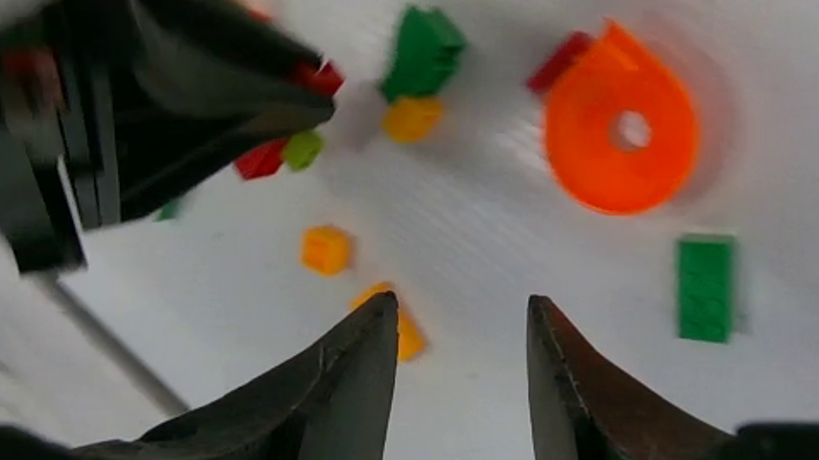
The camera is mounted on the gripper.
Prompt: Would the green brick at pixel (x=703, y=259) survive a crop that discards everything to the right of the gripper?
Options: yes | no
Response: no

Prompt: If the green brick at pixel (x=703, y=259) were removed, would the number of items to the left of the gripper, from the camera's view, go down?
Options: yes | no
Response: no

